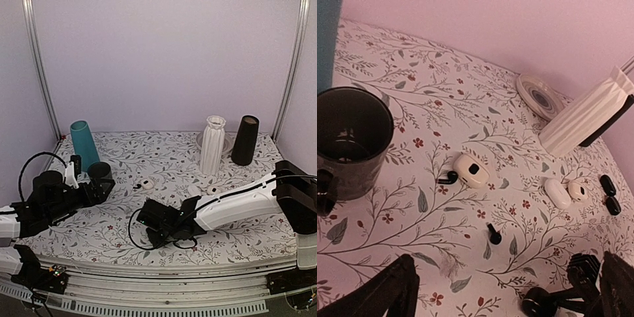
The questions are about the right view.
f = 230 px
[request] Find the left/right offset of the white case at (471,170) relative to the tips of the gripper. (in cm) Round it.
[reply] Left 5 cm.
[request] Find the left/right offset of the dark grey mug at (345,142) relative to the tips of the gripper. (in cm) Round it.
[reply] Left 19 cm.
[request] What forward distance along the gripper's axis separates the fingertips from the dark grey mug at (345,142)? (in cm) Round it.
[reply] Roughly 14 cm.
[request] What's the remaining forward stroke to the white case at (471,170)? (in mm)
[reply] Roughly 206 mm.
